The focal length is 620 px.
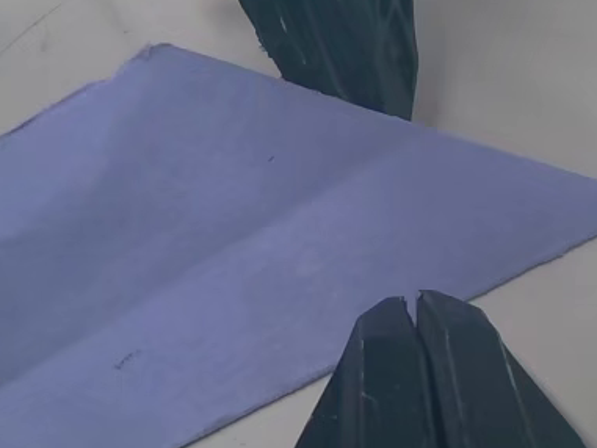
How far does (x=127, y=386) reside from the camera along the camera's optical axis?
0.114 m

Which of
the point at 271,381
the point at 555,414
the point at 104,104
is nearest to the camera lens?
the point at 555,414

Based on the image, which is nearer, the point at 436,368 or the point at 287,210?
the point at 436,368

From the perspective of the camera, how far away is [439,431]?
62 mm

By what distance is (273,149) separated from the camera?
5.28 inches

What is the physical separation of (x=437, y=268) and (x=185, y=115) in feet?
0.253

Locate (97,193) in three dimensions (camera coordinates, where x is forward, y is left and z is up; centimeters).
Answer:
(14.8, 4.6, 0.7)

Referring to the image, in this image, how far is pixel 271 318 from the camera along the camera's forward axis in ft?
0.372

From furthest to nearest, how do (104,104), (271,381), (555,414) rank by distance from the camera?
(104,104) > (271,381) > (555,414)

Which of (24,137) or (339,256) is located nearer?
(339,256)

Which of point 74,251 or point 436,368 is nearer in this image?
point 436,368

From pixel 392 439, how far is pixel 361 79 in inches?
2.65

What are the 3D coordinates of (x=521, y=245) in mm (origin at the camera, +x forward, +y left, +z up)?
(104, -39, -4)

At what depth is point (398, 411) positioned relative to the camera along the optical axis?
6.4cm

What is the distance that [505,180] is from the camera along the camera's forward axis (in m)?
0.112

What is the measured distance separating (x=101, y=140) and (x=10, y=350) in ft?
0.180

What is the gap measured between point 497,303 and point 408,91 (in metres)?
0.041

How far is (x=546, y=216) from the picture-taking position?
0.106 meters

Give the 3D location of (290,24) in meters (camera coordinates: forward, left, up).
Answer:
(0.112, 0.001, 0.036)

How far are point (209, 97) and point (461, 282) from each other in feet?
0.265

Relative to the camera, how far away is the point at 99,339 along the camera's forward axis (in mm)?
127

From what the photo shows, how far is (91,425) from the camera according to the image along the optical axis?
111mm

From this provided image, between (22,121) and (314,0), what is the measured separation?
11.0 centimetres
